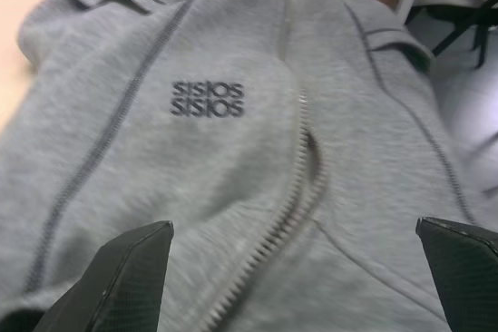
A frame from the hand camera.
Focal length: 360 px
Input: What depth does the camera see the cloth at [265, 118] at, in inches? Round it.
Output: Around 8 inches
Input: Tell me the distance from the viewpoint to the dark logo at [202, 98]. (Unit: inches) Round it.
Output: Around 8 inches
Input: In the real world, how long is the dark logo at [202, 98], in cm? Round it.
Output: Around 4 centimetres
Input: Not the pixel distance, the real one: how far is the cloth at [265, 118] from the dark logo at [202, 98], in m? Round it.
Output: Around 0.04 metres
